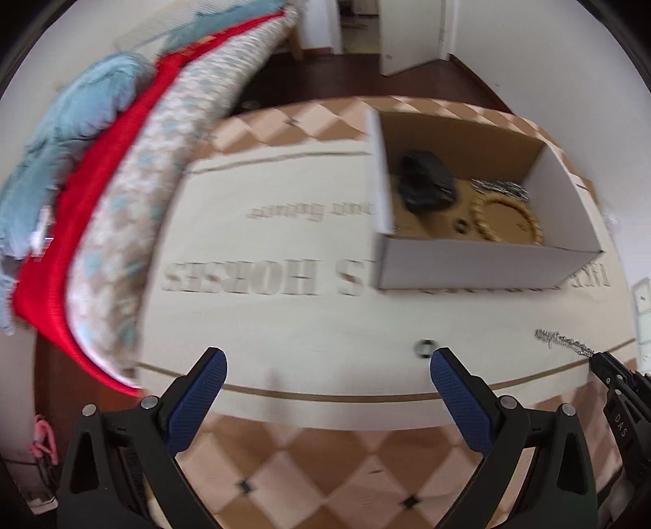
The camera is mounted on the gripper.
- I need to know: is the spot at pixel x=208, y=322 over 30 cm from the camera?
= No.
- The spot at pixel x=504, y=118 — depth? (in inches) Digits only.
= 10.1
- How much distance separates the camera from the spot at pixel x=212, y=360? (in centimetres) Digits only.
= 9.6
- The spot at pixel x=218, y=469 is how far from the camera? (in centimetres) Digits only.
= 13.5
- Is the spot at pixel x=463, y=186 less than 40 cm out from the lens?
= Yes.
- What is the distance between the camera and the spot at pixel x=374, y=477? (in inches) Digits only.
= 5.0
